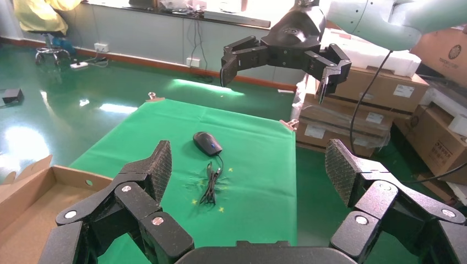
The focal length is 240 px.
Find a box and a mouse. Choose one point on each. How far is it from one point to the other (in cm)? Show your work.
Box: at (47, 189), depth ≈ 55.2 cm
Mouse: at (206, 143), depth ≈ 73.0 cm
Offset across the image ≈ 36.5 cm
Depth offset = 73.0 - 55.2 = 17.8 cm
Straight-line distance = √(offset across the image² + depth offset²) = √(36.5² + 17.8²) = 40.6 cm
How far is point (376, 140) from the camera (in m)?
1.782
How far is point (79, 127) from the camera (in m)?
1.917
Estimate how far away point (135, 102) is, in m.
2.321
